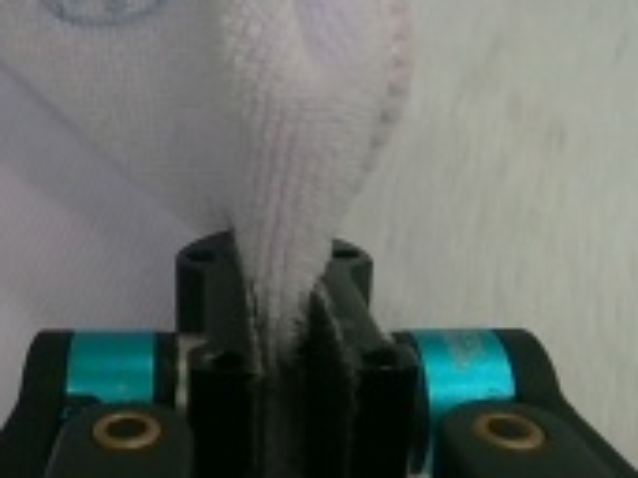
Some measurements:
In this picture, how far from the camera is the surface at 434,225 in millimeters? 125 mm
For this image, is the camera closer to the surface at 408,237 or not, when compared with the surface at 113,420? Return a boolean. false
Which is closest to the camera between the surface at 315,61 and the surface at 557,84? the surface at 315,61
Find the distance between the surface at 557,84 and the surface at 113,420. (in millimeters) 98 mm
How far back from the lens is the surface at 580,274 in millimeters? 124 mm
